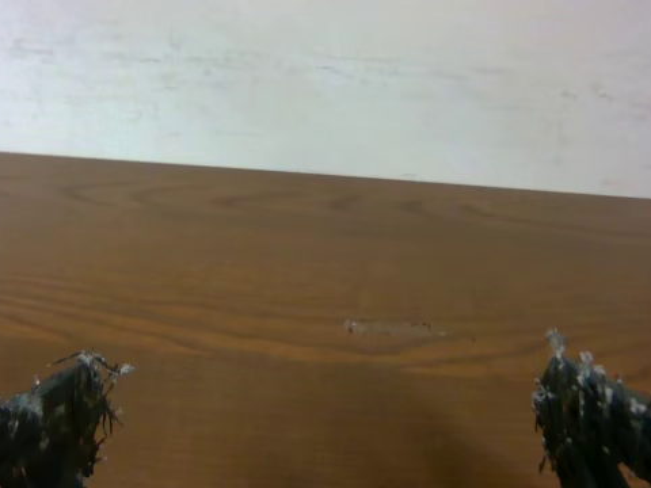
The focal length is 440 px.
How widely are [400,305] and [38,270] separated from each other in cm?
33.0

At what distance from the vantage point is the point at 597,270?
18.01 inches

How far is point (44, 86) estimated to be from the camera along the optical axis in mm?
568

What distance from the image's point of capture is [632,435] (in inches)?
2.72

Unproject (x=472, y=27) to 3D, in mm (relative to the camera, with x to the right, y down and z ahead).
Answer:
(173, -255, 521)

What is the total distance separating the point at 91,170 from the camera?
0.582 meters

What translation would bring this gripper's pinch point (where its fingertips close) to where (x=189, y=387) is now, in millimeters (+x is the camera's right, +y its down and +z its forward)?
(-89, 63, 202)

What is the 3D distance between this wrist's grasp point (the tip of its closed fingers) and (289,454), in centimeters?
19.1

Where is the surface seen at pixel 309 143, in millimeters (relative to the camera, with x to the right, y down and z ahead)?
(-22, -137, 595)

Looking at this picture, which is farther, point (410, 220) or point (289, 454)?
point (410, 220)

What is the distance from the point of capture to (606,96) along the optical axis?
554 millimetres

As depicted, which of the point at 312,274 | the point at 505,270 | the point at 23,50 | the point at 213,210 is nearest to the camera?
the point at 312,274

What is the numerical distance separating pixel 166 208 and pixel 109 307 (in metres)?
0.178

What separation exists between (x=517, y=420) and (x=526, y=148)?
0.407m

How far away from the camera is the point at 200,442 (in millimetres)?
263

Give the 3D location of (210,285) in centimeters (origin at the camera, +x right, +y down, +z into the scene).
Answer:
(-10.3, 3.7, 39.3)

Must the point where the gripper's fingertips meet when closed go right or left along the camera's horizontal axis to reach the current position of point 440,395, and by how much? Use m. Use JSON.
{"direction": "right", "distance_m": 0.083}

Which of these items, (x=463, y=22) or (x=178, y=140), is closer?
(x=463, y=22)

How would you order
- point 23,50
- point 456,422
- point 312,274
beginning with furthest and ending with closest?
point 23,50
point 312,274
point 456,422

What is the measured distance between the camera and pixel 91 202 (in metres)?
0.506

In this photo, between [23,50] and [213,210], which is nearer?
[213,210]

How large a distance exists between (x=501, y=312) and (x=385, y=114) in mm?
303

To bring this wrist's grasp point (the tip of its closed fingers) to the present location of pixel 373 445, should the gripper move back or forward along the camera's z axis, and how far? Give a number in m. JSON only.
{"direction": "forward", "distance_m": 0.177}

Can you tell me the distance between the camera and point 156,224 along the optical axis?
0.475 metres

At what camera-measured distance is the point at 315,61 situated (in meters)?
0.544

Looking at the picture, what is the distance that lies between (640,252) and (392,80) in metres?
0.344

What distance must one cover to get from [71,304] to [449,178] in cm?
48.1
